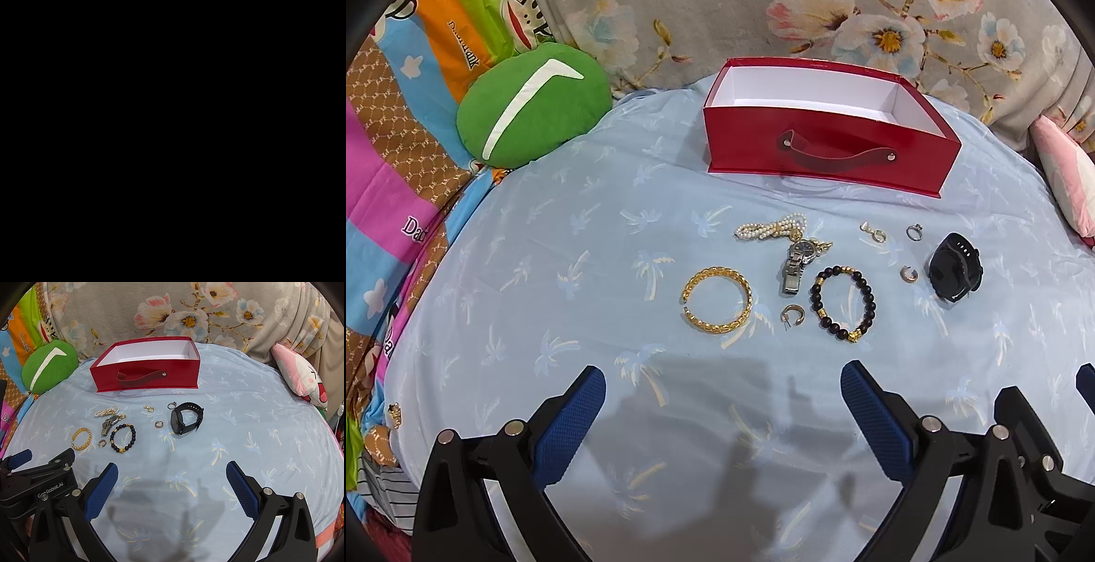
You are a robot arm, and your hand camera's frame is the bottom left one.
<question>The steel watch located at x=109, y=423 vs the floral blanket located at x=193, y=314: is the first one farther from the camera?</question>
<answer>No.</answer>
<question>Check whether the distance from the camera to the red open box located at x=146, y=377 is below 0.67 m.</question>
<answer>Yes.</answer>
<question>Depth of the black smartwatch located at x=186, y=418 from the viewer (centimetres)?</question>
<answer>30.0 cm.</answer>
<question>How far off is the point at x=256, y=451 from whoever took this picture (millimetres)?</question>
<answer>239 mm.</answer>
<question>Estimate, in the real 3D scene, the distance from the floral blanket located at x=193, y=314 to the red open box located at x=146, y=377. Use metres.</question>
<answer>0.433 m.</answer>
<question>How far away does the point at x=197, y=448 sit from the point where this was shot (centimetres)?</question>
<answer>24.7 cm.</answer>
